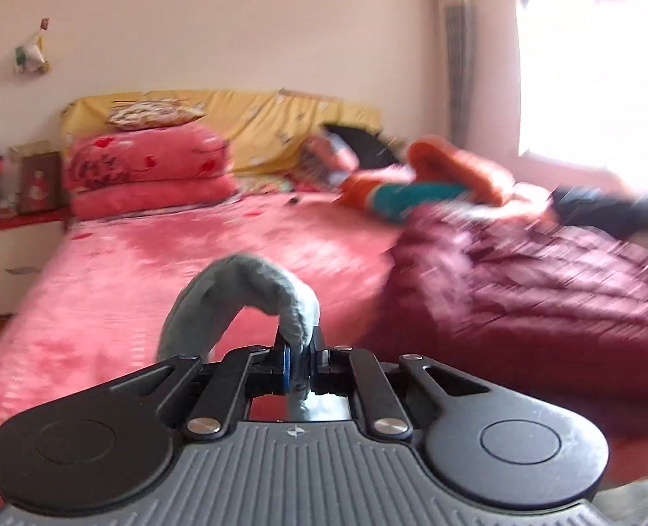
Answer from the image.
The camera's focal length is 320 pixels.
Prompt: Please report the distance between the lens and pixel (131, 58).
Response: 108.8 centimeters

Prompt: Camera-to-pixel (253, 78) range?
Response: 146.6 centimeters

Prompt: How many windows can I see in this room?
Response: One window

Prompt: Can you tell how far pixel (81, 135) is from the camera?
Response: 102.7 centimeters

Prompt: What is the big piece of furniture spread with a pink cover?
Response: A bed

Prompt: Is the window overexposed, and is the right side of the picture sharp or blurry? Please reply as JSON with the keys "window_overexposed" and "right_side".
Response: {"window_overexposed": true, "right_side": "blurry"}

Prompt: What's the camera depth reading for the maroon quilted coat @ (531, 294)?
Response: 24.4 centimeters

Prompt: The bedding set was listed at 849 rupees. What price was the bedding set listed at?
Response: 849 rupees

